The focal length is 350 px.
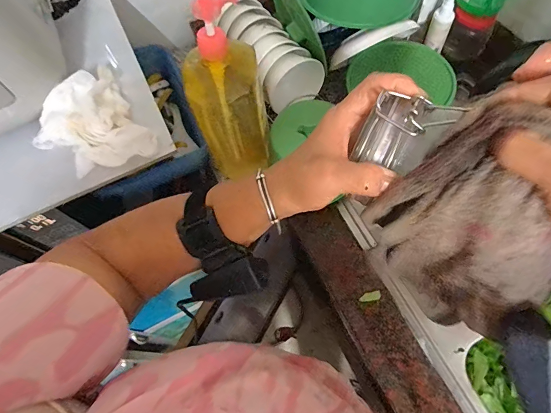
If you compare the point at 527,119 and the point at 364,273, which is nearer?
the point at 527,119

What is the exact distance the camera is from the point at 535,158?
6.87 inches

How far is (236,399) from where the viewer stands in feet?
0.737

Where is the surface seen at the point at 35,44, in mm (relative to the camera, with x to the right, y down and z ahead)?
(-272, -186, 414)

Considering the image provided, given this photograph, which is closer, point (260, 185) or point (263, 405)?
point (263, 405)

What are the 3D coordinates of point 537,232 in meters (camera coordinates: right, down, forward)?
(0.152, 0.015, 0.195)

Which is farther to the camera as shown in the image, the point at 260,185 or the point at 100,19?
the point at 100,19

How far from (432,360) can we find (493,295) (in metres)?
0.327

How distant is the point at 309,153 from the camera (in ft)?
0.883

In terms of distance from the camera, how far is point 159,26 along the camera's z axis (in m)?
0.741

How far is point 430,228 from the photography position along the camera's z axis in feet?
0.768

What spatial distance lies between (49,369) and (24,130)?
0.366 m

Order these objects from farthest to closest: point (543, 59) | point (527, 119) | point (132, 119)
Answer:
point (132, 119) → point (543, 59) → point (527, 119)

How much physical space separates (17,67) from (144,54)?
364 millimetres

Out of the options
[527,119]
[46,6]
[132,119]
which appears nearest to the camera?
[527,119]

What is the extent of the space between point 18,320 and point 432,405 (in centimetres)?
49.2

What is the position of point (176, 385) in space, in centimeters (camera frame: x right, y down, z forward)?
(-5.8, 10.7, 22.0)

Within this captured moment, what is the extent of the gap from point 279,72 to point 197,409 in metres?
0.508

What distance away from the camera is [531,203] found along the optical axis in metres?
0.190

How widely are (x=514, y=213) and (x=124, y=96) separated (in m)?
0.467

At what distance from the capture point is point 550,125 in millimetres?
179

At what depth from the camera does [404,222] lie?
22.8 cm

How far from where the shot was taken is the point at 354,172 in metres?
0.239
